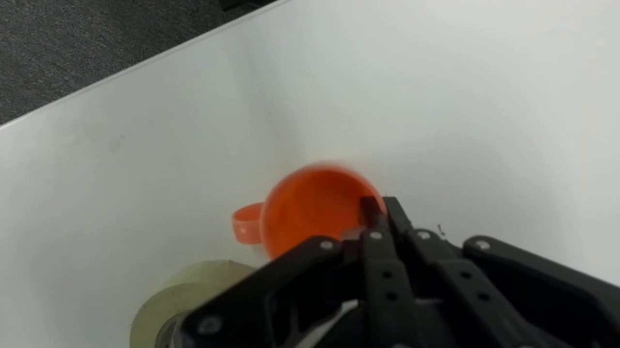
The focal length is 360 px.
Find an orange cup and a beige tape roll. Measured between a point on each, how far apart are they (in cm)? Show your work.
Orange cup: pixel (310, 207), depth: about 18.8 cm
Beige tape roll: pixel (169, 299), depth: about 20.3 cm
Offset across the image: about 9.7 cm
Depth offset = 20.3 - 18.8 = 1.5 cm
Distance = sqrt(offset across the image^2 + depth offset^2) = sqrt(9.7^2 + 1.5^2) = 9.8 cm
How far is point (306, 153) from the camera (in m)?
0.191
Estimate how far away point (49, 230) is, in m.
0.240
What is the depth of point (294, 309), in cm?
10.4
